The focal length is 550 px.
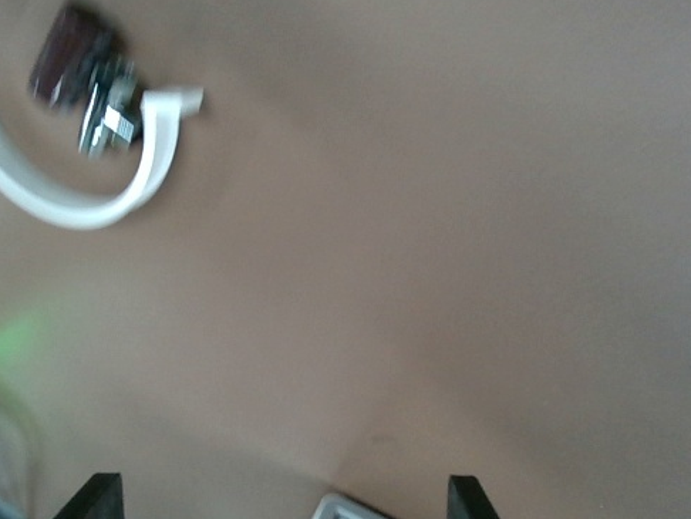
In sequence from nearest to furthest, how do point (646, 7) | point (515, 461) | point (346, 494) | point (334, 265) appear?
point (646, 7)
point (334, 265)
point (515, 461)
point (346, 494)

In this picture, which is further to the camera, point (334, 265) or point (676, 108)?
point (334, 265)

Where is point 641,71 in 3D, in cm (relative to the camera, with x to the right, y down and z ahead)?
(13.4, -8.5, 26.1)

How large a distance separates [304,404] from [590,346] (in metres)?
0.205

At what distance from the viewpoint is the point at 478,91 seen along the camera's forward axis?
0.284 metres

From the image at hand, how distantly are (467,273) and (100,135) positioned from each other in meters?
0.239

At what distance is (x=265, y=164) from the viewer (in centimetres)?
33.5

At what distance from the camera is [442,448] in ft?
1.298

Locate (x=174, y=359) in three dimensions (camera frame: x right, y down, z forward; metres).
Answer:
(-0.138, 0.080, 0.434)

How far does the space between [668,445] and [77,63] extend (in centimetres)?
42.2

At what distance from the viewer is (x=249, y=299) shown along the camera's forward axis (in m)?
0.384

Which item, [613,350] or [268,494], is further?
[268,494]

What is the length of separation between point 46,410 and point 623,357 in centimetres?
50.6

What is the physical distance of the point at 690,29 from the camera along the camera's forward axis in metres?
0.250

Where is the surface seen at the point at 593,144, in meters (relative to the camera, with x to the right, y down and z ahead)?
(0.122, -0.056, 0.280)

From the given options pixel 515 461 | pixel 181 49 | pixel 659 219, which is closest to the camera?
pixel 659 219

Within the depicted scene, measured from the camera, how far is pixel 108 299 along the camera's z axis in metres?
0.424

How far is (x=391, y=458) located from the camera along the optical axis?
415mm

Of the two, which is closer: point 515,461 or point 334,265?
point 334,265

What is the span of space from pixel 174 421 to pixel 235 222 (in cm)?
21.6

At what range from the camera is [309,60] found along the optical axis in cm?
30.0

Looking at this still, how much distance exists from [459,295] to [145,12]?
9.59 inches

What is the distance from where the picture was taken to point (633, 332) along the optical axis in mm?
317
